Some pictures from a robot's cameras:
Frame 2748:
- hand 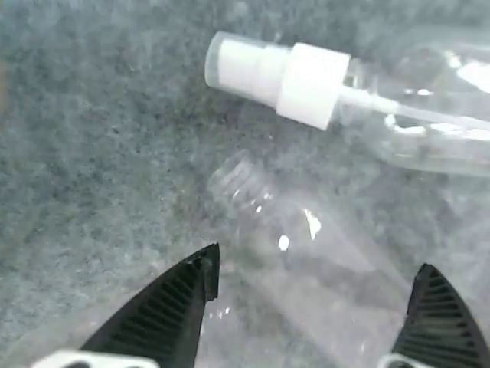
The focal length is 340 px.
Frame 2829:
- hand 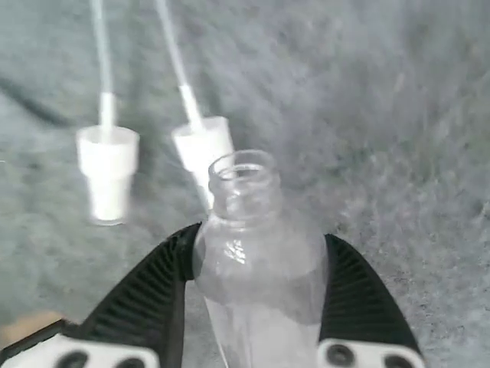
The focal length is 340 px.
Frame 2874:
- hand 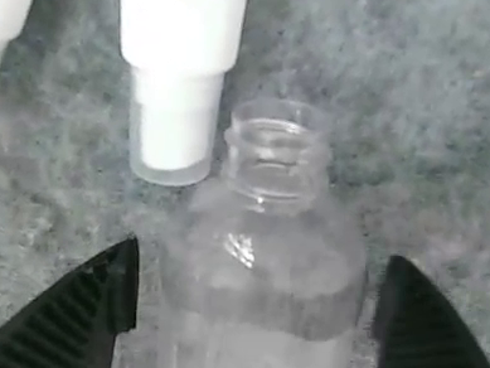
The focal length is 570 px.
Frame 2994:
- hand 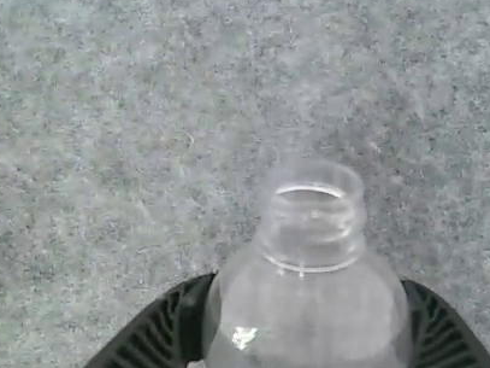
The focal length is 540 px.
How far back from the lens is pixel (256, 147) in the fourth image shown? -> ~24.6 cm
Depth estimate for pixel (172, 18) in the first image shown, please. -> ~11.4 cm
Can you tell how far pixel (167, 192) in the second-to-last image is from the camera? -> ~13.7 cm
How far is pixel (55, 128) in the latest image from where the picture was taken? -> ~25.8 cm
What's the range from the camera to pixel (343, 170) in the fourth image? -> ~23.4 cm
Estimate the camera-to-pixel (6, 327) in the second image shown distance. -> ~21.1 cm
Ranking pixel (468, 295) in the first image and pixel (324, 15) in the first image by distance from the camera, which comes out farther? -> pixel (468, 295) in the first image
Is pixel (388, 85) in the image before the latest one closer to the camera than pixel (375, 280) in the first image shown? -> yes
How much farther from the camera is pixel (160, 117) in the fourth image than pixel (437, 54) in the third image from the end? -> 10.7 cm
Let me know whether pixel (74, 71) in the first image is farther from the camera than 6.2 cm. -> yes
